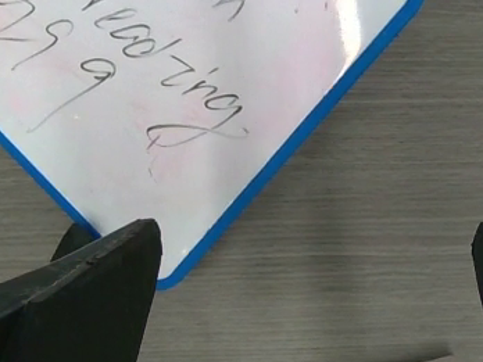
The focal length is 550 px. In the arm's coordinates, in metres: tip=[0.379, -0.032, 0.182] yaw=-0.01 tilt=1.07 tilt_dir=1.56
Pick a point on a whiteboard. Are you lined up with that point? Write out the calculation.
Whiteboard: pixel (150, 7)
Spot straight below the gripper: (316, 253)
Offset right in the picture ≈ -0.076 m
Offset up in the picture ≈ 0.107 m
Picture right, in the arm's axes = (cos(yaw), sin(yaw)) = (cos(-0.01), sin(-0.01)) = (1.000, -0.010)
Picture up, in the arm's axes = (-sin(yaw), cos(yaw)) = (0.010, 1.000)
Move = offset right · picture right + offset up · picture up = -0.076 · (1.000, -0.010) + 0.107 · (0.010, 1.000) = (-0.075, 0.108) m
Target = tip + move = (0.379, -0.032) + (-0.075, 0.108) = (0.304, 0.076) m
Distance to move = √((-0.075)² + 0.108²) = 0.131 m
Lined up (within 0.02 m)? 0.131 ≥ 0.02, so no
